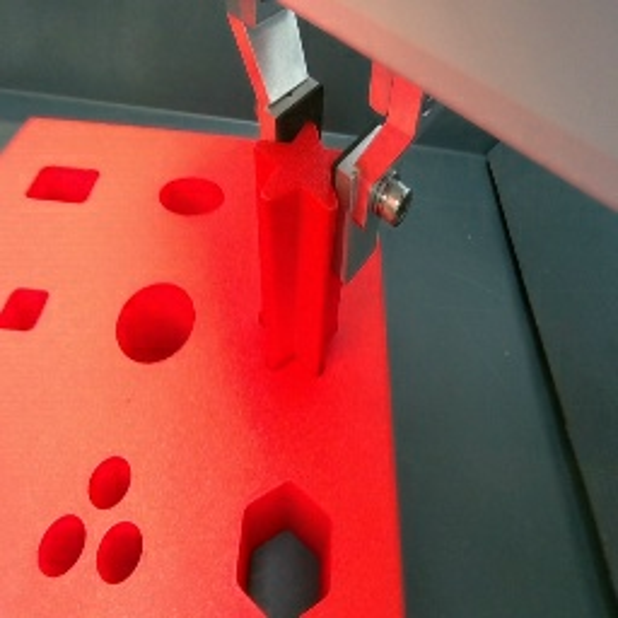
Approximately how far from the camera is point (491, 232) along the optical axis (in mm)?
303

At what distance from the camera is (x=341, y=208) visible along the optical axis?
0.121m

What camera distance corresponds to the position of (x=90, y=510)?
137mm

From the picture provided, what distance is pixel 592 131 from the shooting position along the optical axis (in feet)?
0.200

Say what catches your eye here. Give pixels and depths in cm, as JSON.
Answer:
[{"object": "red block", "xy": [146, 459], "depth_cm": 14.8}]

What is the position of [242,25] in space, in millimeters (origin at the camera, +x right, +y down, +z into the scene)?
(-19, -66, 116)

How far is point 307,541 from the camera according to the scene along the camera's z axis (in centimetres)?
16.6

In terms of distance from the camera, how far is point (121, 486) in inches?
6.02

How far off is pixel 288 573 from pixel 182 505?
56 millimetres

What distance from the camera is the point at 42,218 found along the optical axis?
205 mm

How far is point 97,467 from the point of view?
0.145 meters

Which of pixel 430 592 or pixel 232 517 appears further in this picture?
pixel 430 592

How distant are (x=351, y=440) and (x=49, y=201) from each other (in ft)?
0.634

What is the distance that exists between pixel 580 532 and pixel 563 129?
0.663 ft

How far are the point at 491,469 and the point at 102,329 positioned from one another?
0.691 feet

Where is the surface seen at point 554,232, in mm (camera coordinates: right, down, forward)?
(178, -40, 263)

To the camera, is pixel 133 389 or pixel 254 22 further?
pixel 133 389

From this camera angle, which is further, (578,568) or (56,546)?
(578,568)
